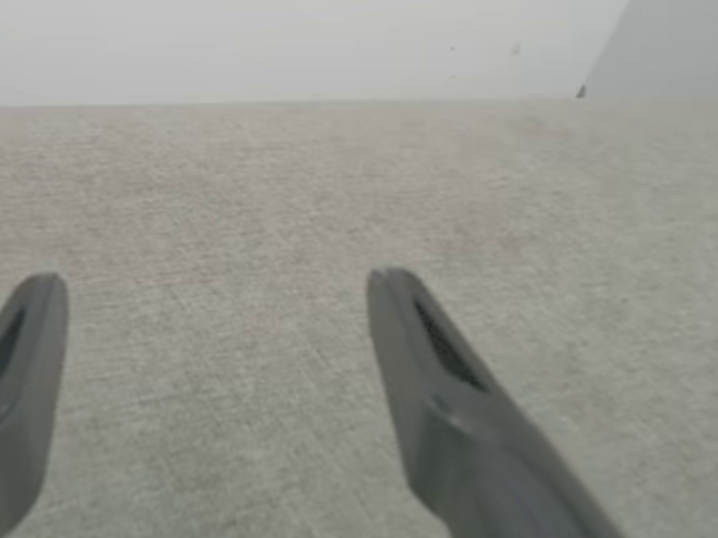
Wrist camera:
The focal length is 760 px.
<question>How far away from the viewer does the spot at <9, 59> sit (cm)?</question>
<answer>38.0 cm</answer>
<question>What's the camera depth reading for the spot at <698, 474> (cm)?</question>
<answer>19.9 cm</answer>
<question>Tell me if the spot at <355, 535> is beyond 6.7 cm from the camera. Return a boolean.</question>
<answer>True</answer>
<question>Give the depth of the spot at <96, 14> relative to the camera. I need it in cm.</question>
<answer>39.4 cm</answer>
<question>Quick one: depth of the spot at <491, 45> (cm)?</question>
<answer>60.7 cm</answer>
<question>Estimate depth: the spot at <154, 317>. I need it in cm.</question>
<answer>18.2 cm</answer>
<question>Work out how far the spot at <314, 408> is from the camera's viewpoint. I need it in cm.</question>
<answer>17.6 cm</answer>
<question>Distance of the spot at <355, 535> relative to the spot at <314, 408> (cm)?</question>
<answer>3.1 cm</answer>
